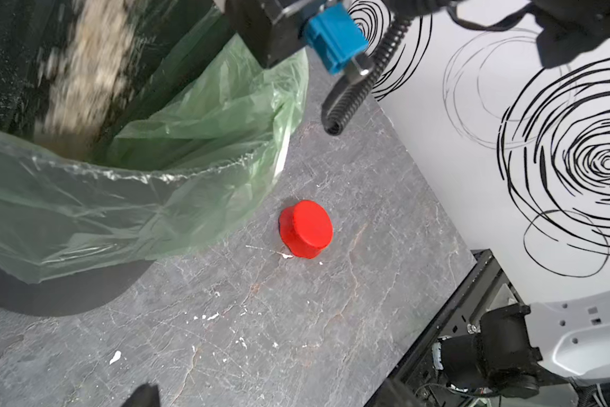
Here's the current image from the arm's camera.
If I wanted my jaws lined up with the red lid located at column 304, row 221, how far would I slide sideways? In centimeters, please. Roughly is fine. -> 5 cm to the right.
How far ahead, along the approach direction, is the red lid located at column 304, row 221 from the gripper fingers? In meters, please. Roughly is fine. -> 0.33 m.
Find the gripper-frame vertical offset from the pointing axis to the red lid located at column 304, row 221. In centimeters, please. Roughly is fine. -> 15 cm down.
